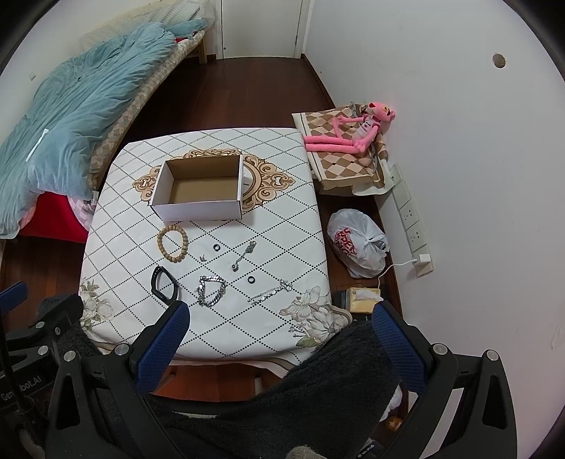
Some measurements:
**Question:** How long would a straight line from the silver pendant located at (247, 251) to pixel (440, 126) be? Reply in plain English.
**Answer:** In the real scene, the silver pendant located at (247, 251) and pixel (440, 126) are separated by 66.6 centimeters, point to point.

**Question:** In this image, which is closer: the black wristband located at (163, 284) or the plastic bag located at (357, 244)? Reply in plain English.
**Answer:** Comparing the black wristband located at (163, 284) and the plastic bag located at (357, 244), the smaller distance from the camera belongs to the black wristband.

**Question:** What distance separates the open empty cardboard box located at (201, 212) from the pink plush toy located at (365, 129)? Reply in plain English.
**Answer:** Going straight from the open empty cardboard box located at (201, 212) to the pink plush toy located at (365, 129) covers 74.1 centimeters.

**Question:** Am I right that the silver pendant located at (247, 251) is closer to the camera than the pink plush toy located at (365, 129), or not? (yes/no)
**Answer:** yes

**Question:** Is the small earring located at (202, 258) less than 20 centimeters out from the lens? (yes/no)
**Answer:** no

